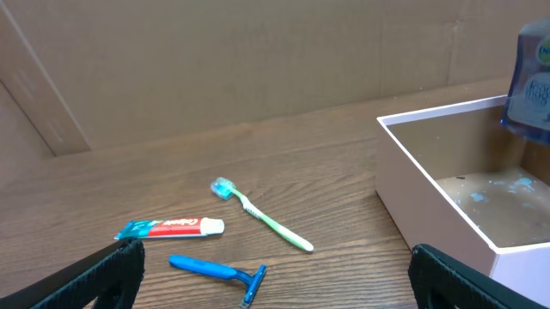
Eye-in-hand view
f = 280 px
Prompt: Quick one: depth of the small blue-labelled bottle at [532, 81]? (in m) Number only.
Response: 0.231

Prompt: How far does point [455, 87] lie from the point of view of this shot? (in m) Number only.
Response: 0.591

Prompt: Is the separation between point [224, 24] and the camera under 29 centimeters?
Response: no

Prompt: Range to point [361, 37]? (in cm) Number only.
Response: 54.3

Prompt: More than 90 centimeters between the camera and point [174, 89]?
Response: no

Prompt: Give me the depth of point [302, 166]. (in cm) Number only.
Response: 44.1

